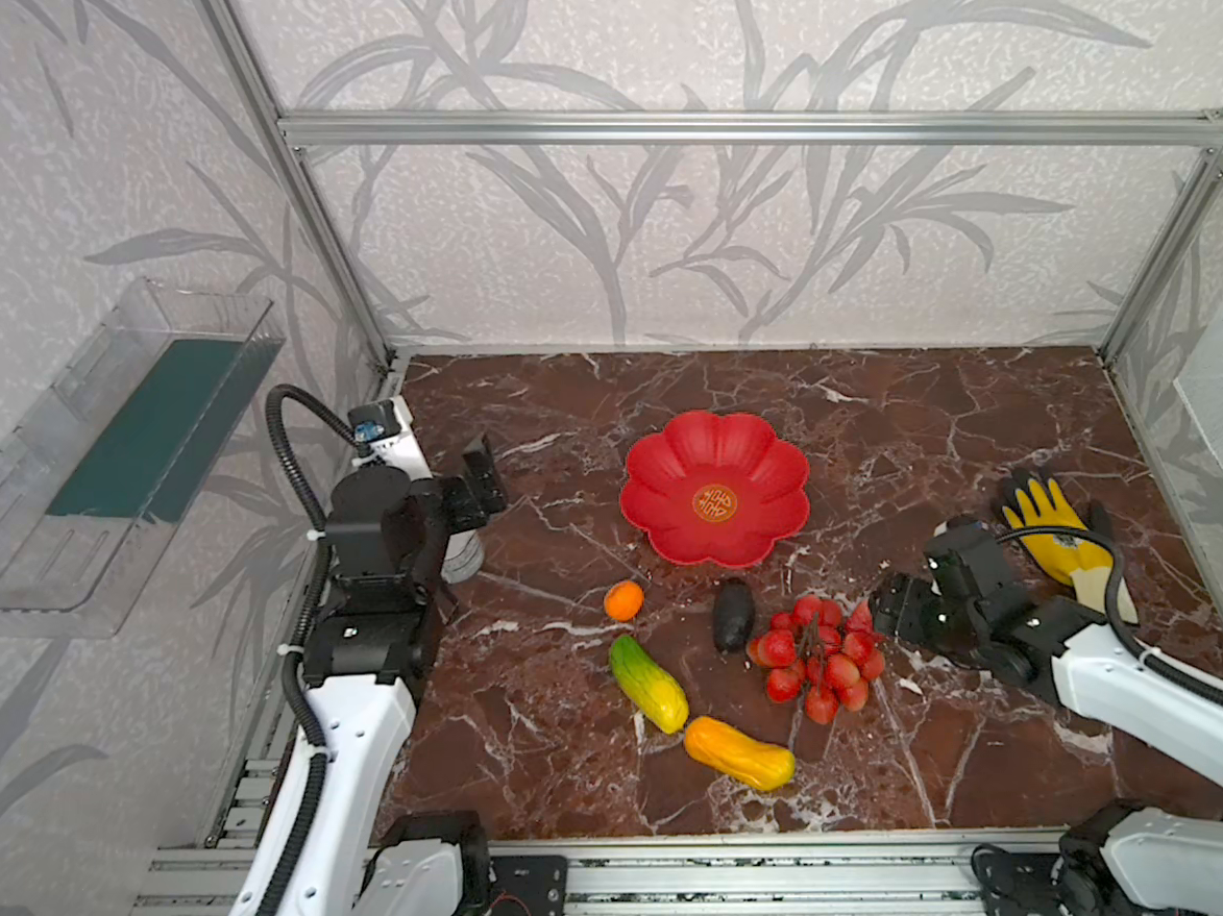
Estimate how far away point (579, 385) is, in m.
1.204
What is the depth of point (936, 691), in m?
0.895
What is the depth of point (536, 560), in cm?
100.2
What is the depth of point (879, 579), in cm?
98.4
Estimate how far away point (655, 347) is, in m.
1.269
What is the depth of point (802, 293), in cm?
120.1
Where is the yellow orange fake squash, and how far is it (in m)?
(765, 764), 0.800 m
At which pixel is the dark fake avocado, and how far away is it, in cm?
(734, 601), 92.6 cm
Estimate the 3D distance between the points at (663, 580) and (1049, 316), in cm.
76.0
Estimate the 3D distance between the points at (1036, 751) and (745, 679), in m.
0.331
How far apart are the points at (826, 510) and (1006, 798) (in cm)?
39.8
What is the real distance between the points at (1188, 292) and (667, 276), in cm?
75.7
